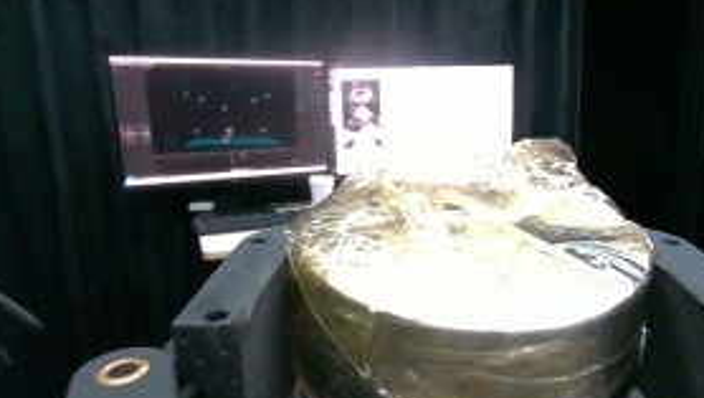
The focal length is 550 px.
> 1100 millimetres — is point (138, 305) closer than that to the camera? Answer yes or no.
no
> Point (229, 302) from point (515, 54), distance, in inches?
92.0 inches
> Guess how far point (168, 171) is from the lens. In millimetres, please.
1847 millimetres
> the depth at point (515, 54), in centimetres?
222.8 centimetres
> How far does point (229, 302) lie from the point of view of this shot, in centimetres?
7.5 centimetres
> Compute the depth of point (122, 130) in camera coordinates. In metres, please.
1.785 metres
